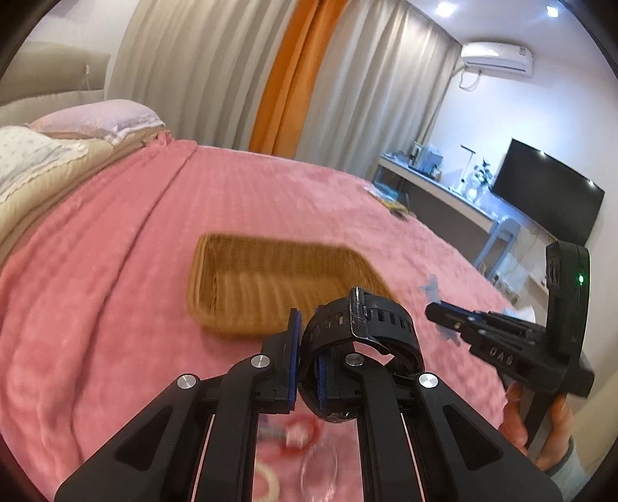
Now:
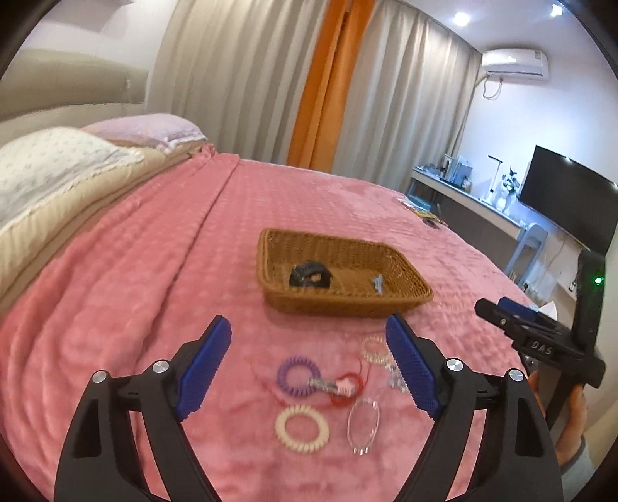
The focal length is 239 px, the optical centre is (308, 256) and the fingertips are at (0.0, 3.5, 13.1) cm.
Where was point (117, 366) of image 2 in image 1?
[53, 414]
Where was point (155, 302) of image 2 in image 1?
[84, 334]
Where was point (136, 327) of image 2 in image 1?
[66, 366]
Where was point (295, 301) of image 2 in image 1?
[234, 327]
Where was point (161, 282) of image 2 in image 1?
[89, 307]
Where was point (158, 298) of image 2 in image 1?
[87, 328]
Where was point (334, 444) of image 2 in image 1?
[286, 499]
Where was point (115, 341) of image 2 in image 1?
[49, 384]
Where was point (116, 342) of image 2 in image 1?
[50, 385]
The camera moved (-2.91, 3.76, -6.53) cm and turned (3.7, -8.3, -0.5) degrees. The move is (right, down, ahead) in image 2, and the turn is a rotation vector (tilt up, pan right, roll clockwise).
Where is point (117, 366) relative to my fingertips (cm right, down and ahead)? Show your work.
Same point in image 1: (53, 414)
Lens distortion: too large to triangulate
Depth: about 16.3 cm
Right of the camera: about -19.4 cm
Down from the camera: about 11.2 cm
Offset = (right, down, depth) - fingertips = (-19.4, 11.2, 16.3) - (0.0, 3.5, 13.1) = (-19.4, 7.7, 3.2) cm
Between the fingers? no
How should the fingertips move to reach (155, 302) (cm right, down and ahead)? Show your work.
Same point in image 1: (84, 334)
Lens distortion: too large to triangulate
Depth: about 25.8 cm
Right of the camera: about -19.8 cm
Down from the camera: about 6.1 cm
Offset = (right, down, depth) - fingertips = (-19.8, 6.1, 25.8) - (0.0, 3.5, 13.1) = (-19.8, 2.6, 12.7) cm
Between the fingers? no
